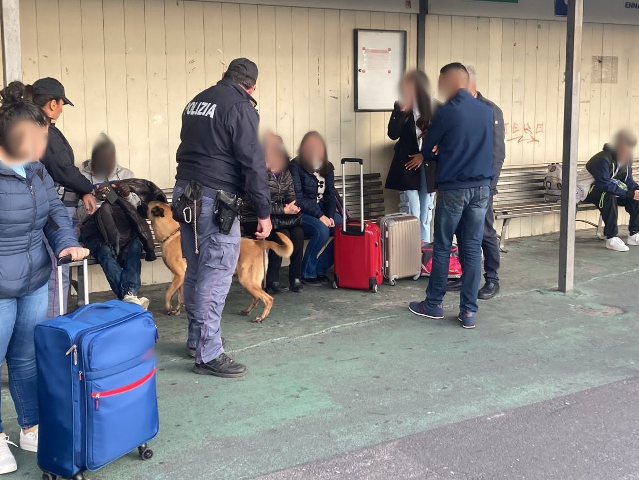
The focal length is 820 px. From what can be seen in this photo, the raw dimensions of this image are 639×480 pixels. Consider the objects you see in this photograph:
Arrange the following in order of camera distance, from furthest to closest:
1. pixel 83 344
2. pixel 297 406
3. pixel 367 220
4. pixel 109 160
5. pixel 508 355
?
pixel 367 220 > pixel 109 160 > pixel 508 355 > pixel 297 406 > pixel 83 344

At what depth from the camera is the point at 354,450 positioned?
12.3ft

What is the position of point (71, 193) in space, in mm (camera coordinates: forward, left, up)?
(5012, 1509, 283)

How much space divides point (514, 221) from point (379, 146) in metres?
2.06

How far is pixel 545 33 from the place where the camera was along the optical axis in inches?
356

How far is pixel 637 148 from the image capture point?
991 centimetres

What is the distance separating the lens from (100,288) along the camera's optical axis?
6.83 m

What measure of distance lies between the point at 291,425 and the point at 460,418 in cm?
85

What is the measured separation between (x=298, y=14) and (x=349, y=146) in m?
1.33

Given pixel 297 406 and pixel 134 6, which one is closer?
pixel 297 406

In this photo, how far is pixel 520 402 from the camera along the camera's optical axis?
4.33 meters

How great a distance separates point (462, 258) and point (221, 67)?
2.78 m

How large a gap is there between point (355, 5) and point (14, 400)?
17.3 ft

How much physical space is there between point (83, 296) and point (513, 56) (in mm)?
5609

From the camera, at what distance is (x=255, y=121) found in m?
4.62

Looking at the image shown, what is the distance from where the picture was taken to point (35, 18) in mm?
6296

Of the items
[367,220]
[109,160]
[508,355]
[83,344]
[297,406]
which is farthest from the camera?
[367,220]

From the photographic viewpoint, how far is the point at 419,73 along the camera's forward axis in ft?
24.2

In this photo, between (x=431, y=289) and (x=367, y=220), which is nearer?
(x=431, y=289)

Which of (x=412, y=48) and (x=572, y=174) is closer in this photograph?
(x=572, y=174)

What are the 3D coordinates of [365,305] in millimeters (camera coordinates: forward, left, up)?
(6395, -355, -506)

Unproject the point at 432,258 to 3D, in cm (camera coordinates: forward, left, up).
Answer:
(671, -92, -15)

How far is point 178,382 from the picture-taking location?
464cm
